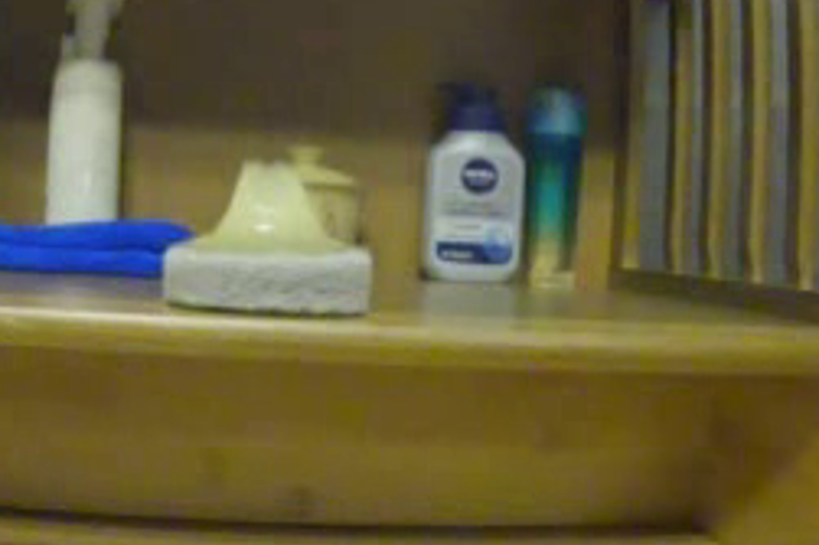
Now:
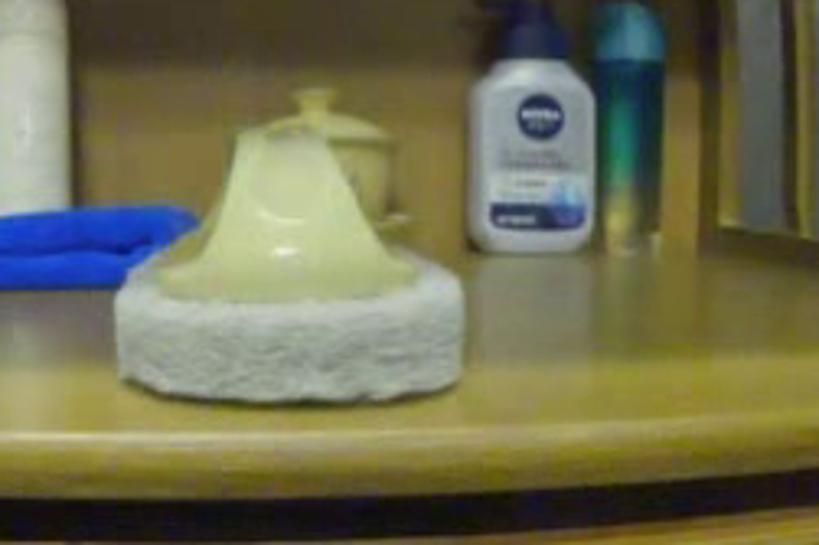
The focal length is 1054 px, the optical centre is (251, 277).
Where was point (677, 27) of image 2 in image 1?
[596, 111]
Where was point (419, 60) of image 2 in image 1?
[391, 131]
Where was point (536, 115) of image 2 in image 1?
[476, 175]
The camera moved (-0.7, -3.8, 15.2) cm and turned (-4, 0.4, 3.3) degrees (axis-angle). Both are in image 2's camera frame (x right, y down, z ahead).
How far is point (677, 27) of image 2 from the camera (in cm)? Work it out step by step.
Same point in image 1: (596, 111)
Lens distortion: too large to triangulate
Depth: about 50.7 cm
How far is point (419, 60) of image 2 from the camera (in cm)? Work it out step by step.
Same point in image 1: (391, 131)
Lens distortion: too large to triangulate
Depth: about 50.8 cm
